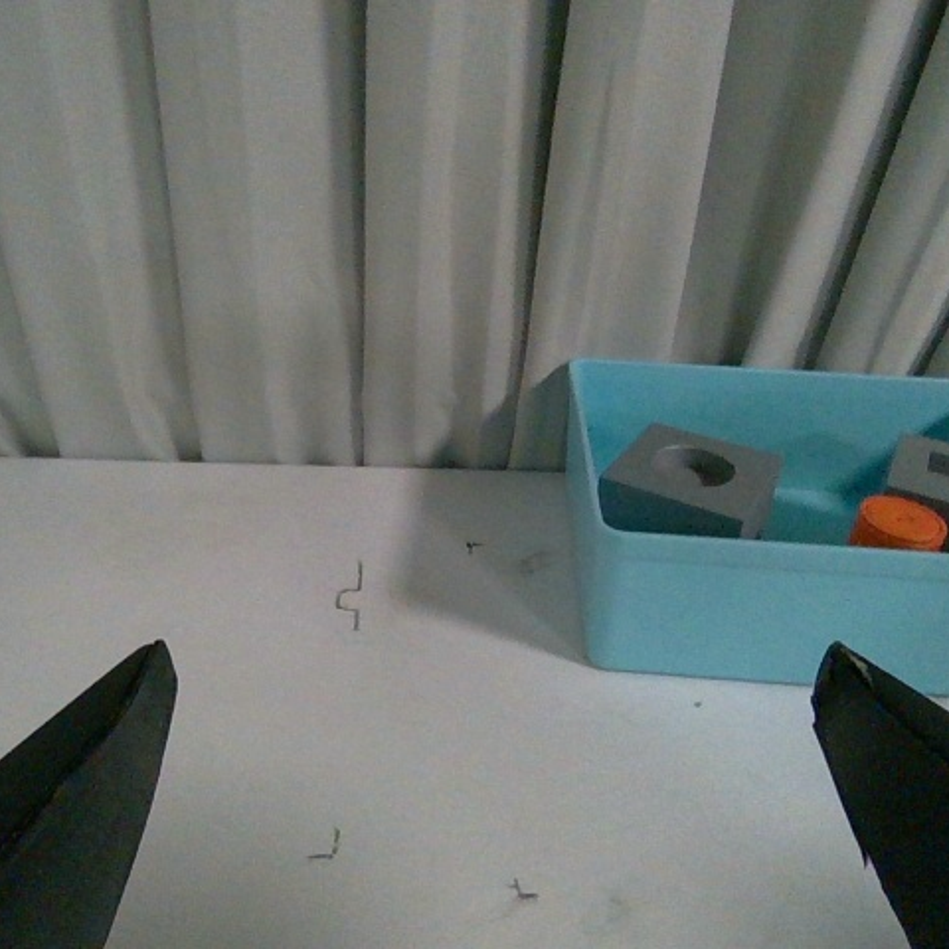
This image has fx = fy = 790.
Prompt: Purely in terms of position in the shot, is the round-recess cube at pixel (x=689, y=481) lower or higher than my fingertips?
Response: In the shot, the round-recess cube at pixel (x=689, y=481) appears higher than the fingertips.

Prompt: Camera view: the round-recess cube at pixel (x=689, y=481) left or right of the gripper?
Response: The answer is right.

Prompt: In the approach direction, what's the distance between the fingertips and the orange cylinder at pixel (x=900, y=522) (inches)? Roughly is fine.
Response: Looks like 12 in.

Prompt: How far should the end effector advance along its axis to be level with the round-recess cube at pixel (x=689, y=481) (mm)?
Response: 349 mm more.

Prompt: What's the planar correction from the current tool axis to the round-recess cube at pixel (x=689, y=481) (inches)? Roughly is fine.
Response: You'd move 7 in right and 7 in down.

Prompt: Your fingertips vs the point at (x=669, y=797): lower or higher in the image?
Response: In the image, the fingertips appear higher than the point at (x=669, y=797).

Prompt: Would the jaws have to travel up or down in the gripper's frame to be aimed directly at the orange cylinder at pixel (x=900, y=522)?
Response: It's down in the gripper's frame.

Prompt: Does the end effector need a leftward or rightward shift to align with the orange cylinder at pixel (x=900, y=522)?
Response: Right, judging by the image.

